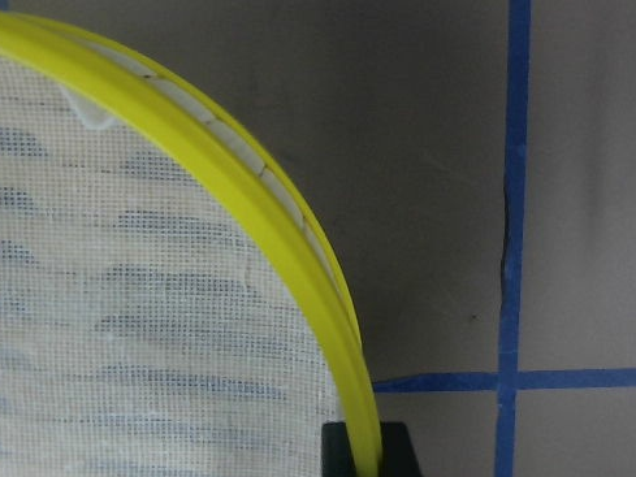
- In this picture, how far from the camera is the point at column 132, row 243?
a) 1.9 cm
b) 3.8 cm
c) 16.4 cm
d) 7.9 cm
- c) 16.4 cm
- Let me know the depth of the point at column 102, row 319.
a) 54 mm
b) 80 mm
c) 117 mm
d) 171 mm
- d) 171 mm
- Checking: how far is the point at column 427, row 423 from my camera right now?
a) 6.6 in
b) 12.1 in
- b) 12.1 in
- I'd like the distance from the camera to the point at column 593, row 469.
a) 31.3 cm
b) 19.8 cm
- a) 31.3 cm
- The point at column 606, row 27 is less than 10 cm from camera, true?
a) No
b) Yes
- a) No
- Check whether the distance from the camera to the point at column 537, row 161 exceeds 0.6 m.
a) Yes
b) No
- b) No
